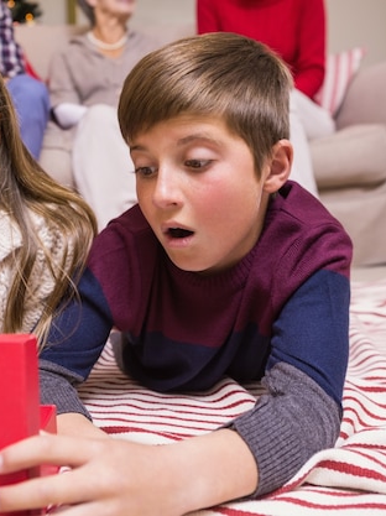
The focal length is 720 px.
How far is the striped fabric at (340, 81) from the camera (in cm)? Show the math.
Edges: (361, 48), (328, 113)
Real size ≈ 27.0 cm
Apparent size = √((361 - 328)² + (113 - 48)²) = 73 px
Distance = focal length · real size / apparent size = 720 · 27.0 / 73 = 266.3 cm
